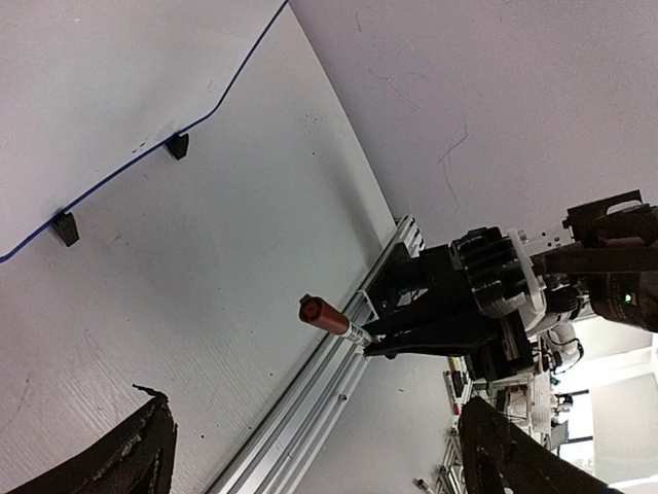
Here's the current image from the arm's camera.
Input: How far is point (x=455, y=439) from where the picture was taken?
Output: 78.3 cm
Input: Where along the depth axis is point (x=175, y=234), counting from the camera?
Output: 33.5 cm
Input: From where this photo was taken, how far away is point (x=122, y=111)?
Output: 21.3 cm
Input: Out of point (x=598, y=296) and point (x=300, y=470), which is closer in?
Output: point (x=598, y=296)
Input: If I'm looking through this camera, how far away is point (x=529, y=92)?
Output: 56.3 cm
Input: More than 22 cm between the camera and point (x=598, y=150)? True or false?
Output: true
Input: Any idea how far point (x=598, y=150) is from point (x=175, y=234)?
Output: 75.6 cm
